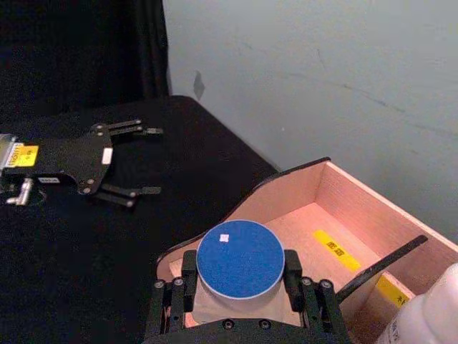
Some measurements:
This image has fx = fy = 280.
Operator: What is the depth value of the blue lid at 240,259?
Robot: About 15 centimetres from the camera.
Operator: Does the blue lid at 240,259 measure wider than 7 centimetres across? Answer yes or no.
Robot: No.
